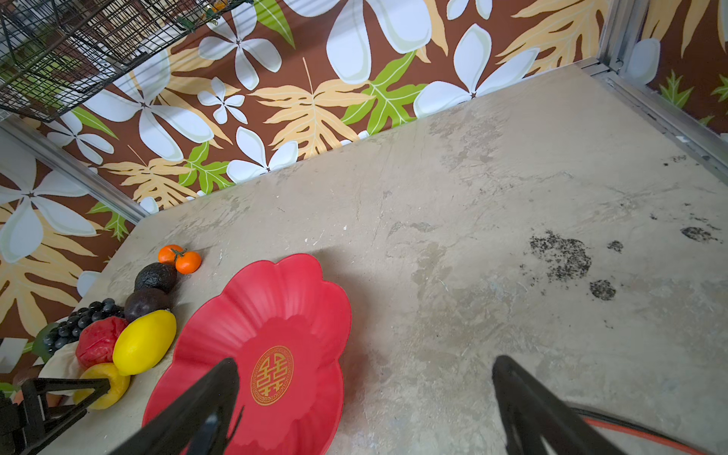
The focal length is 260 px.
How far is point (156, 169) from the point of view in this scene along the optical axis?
2.240 ft

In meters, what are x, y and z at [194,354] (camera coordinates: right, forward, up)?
(-0.216, 0.325, -0.152)

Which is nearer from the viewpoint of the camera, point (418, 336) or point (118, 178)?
point (418, 336)

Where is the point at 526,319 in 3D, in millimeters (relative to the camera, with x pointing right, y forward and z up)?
(154, 242, -82)

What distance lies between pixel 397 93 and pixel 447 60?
0.103 meters

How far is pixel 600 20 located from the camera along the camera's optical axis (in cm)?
41.8

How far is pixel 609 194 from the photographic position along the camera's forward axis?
0.923 feet

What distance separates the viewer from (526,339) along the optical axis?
23.3 centimetres

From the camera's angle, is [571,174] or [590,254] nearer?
[590,254]

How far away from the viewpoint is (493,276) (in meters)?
0.276

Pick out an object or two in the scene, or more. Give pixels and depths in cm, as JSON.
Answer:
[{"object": "red flower-shaped fruit bowl", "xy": [276, 307], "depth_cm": 35.4}]

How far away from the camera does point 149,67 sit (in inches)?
19.63

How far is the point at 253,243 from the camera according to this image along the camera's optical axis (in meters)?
0.477

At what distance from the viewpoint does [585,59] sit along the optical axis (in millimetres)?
449

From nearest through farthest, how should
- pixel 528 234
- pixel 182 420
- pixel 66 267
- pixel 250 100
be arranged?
pixel 182 420 < pixel 528 234 < pixel 250 100 < pixel 66 267

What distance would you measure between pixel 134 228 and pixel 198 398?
2.970ft

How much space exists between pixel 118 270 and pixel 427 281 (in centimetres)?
75.0

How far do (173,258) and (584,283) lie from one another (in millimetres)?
641
